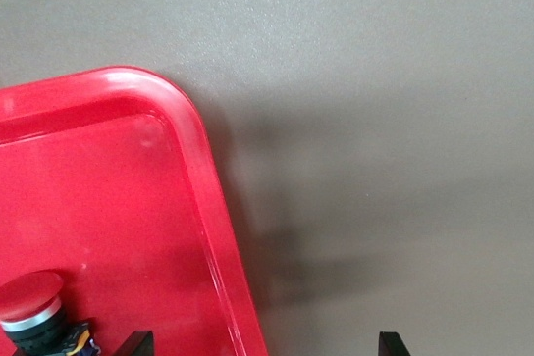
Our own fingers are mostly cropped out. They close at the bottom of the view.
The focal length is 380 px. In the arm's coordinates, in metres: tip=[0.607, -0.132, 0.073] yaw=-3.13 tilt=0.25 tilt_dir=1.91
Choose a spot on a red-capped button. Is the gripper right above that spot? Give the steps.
Red-capped button: pixel (19, 299)
Going straight down, the gripper lands at: (264, 256)
Gap right in the picture ≈ -0.132 m
Gap up in the picture ≈ -0.002 m
Picture right, in the arm's axes = (cos(yaw), sin(yaw)) = (cos(-3.13), sin(-3.13)) = (-1.000, -0.012)
Picture up, in the arm's axes = (-sin(yaw), cos(yaw)) = (0.012, -1.000)
Move = gap right × picture right + gap up × picture up = -0.132 × (-1.000, -0.012) + (-0.002) × (0.012, -1.000) = (0.132, 0.004) m
Goal = tip + move = (0.607, -0.132) + (0.132, 0.004) = (0.739, -0.128) m
Length of the move = √(0.132² + 0.004²) = 0.132 m
Lined up (within 0.02 m)? 0.132 ≥ 0.02, so no
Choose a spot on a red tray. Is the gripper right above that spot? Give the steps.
Red tray: pixel (97, 189)
Going straight down, the gripper lands at: (264, 256)
Gap right in the picture ≈ -0.093 m
Gap up in the picture ≈ 0.048 m
Picture right, in the arm's axes = (cos(yaw), sin(yaw)) = (cos(-3.13), sin(-3.13)) = (-1.000, -0.012)
Picture up, in the arm's axes = (-sin(yaw), cos(yaw)) = (0.012, -1.000)
Move = gap right × picture right + gap up × picture up = -0.093 × (-1.000, -0.012) + 0.048 × (0.012, -1.000) = (0.094, -0.047) m
Goal = tip + move = (0.607, -0.132) + (0.094, -0.047) = (0.701, -0.179) m
Length of the move = √(0.094² + (-0.047)²) = 0.105 m
Lined up (within 0.02 m)? 0.105 ≥ 0.02, so no
